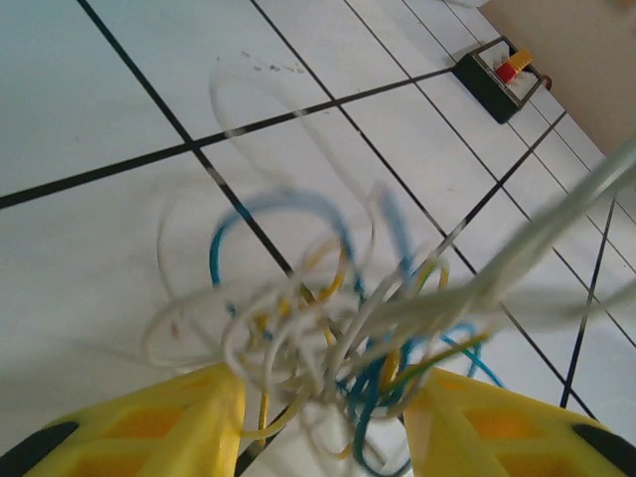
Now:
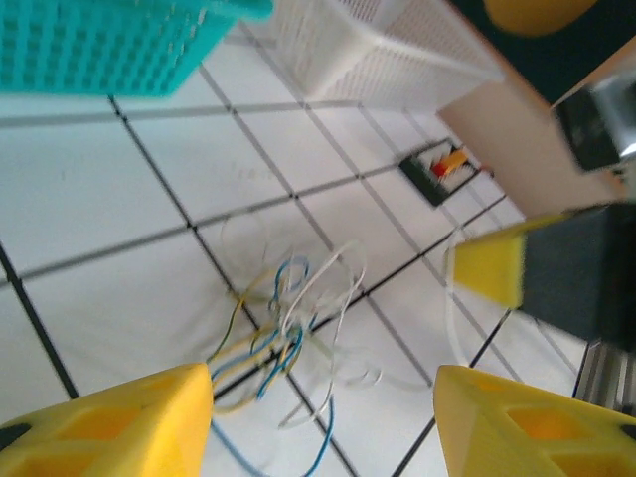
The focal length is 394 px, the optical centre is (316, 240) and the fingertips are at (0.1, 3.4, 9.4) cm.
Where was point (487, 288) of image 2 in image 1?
out of view
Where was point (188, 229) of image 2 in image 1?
[186, 146]
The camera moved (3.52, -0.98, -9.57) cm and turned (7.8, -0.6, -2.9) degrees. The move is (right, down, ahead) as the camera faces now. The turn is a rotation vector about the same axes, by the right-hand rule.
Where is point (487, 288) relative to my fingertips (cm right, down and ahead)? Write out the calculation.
Same point in image 1: out of view, so can't triangulate
Depth ≈ 18.0 cm
Right of the camera = (x - centre x) · depth / focal length = (487 - 316) · 18.0 / 394 = 7.8 cm
Down from the camera = (y - centre y) · depth / focal length = (288 - 240) · 18.0 / 394 = 2.2 cm
From the fingertips = (right, down, depth) - fingertips = (7.8, 2.2, 18.0) - (0.1, 3.4, 9.4) = (7.7, -1.2, 8.6) cm
Between the fingers? no
